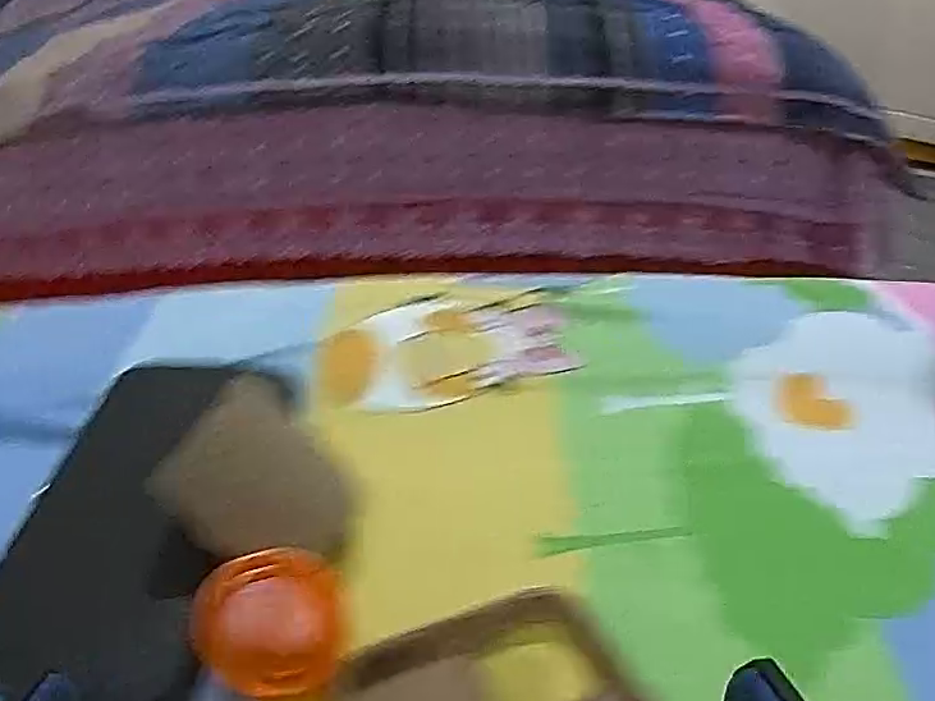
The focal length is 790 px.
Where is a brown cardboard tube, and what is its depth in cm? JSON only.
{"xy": [257, 471], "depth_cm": 22.7}
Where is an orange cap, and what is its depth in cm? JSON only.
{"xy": [270, 621], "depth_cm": 20.9}
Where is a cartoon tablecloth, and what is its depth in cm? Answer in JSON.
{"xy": [667, 560], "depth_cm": 24.3}
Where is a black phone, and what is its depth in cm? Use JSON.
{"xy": [85, 560], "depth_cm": 23.5}
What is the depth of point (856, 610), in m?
0.219
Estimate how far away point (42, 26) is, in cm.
147.5
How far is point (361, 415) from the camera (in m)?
0.306
